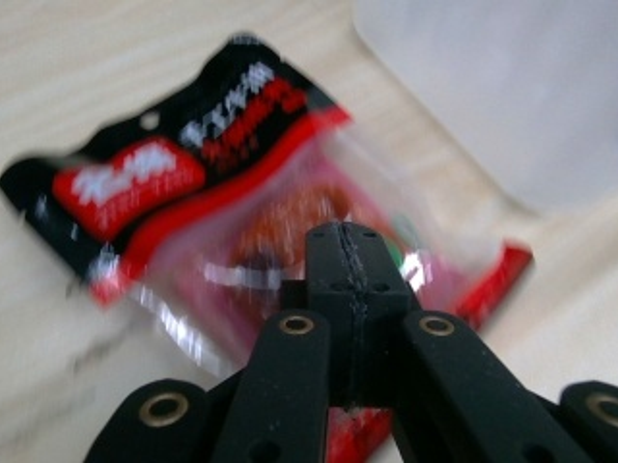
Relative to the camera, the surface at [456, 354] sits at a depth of 6.3cm.
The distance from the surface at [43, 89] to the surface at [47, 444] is 13.7cm.
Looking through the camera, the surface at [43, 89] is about 17.3cm away.
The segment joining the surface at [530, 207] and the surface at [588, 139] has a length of 4.1cm.
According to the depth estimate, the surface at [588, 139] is 17.3cm from the camera.
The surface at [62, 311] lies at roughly 13.9cm from the camera.
